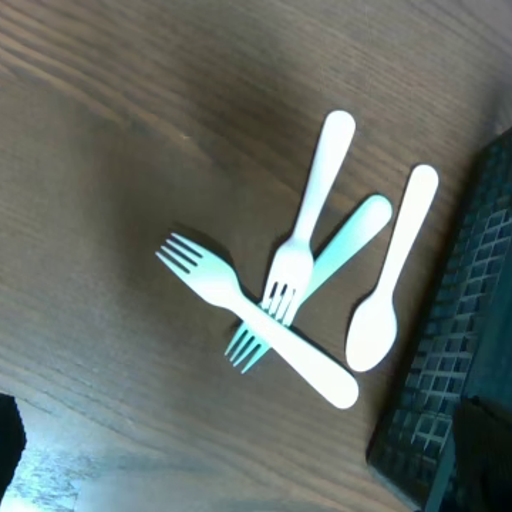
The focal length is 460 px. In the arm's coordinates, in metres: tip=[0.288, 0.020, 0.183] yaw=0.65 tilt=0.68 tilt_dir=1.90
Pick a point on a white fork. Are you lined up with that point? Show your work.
White fork: at (293, 258)
Going straight down, the gripper lands at: (151, 367)
Error right in the picture: about 0.086 m
Error up in the picture: about 0.069 m
Picture right, in the arm's axes = (cos(yaw), sin(yaw)) = (cos(0.65), sin(0.65)) = (0.796, 0.605)
Picture up, in the arm's axes = (-sin(yaw), cos(yaw)) = (-0.605, 0.796)
Move = error right * picture right + error up * picture up = 0.086 * (0.796, 0.605) + 0.069 * (-0.605, 0.796) = (0.027, 0.107) m
Target = tip + move = (0.288, 0.020) + (0.027, 0.107) = (0.315, 0.127) m
Length of the move = sqrt(0.027^2 + 0.107^2) = 0.110 m
Lined up (within 0.02 m)? 0.110 >= 0.02, so no
